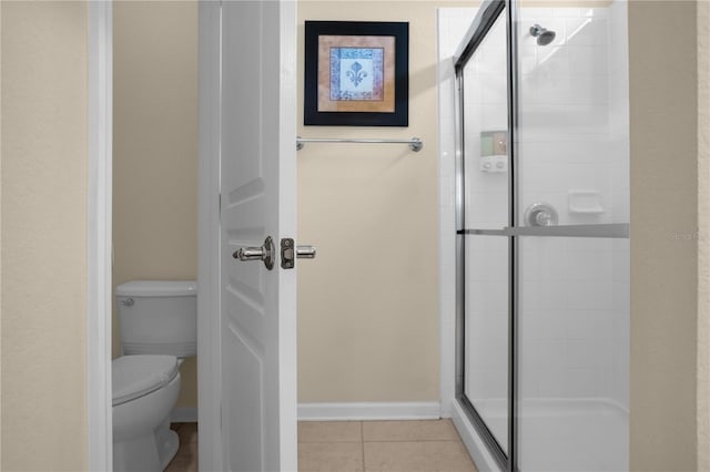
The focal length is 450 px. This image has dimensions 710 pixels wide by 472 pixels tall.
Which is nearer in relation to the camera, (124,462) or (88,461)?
(88,461)

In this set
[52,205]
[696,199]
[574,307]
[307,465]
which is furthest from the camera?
[307,465]

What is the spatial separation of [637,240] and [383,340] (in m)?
1.64

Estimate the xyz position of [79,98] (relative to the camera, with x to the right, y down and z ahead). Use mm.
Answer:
(-504, -252, 830)

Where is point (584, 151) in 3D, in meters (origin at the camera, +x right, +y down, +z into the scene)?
(0.63, -0.23, 1.26)

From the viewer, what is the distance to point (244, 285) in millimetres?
1113

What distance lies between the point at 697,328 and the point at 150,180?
212cm

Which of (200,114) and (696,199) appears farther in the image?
(200,114)

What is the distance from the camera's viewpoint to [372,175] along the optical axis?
214cm

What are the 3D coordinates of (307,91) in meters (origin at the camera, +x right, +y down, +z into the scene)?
(-0.22, -0.68, 2.12)

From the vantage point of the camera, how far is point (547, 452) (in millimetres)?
1368

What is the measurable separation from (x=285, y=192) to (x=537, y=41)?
1.06m

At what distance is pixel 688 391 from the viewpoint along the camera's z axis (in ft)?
1.80

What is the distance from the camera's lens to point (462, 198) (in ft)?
7.02

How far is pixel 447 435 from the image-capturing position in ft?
6.53

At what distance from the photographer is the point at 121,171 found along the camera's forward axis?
2.11 meters

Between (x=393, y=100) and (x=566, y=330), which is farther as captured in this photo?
(x=393, y=100)

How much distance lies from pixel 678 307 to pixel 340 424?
180 cm

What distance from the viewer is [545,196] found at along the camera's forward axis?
1.36m

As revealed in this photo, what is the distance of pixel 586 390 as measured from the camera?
1.32 m

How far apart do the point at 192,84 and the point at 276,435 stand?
181 centimetres

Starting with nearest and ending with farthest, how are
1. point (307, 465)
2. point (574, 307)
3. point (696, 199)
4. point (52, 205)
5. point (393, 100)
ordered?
point (696, 199) → point (52, 205) → point (574, 307) → point (307, 465) → point (393, 100)

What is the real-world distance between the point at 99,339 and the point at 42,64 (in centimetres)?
49
